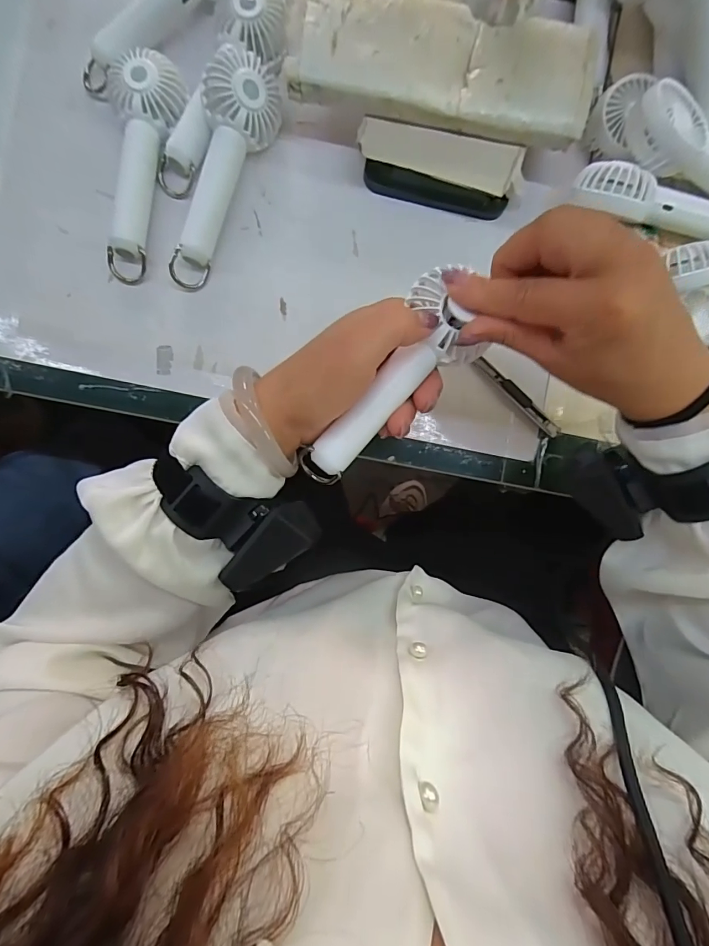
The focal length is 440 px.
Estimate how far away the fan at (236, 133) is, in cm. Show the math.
Opposite edges: (241, 44), (197, 289)
Actual size: about 18.7 cm
Size in the image = sqrt((241 - 197)^2 + (289 - 44)^2) = 249 px
Distance from the camera = focal length * actual size / size in the image = 440 * 18.7 / 249 = 33.0 cm
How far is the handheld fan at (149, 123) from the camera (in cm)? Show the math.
Opposite edges: (138, 48), (138, 281)
Actual size: about 17.7 cm
Size in the image = 281 - 48 = 233 px
Distance from the camera = focal length * actual size / size in the image = 440 * 17.7 / 233 = 33.4 cm
